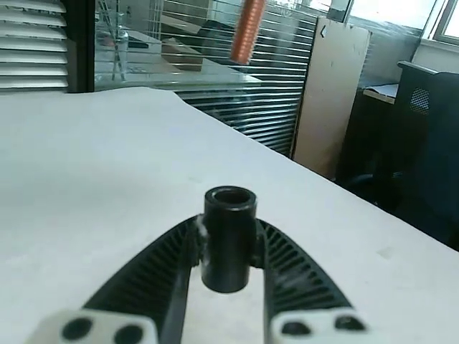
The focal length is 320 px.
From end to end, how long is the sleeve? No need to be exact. I make the sleeve about 4 centimetres.
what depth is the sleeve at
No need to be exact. 11 centimetres.
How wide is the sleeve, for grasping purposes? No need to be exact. It measures about 2 centimetres.
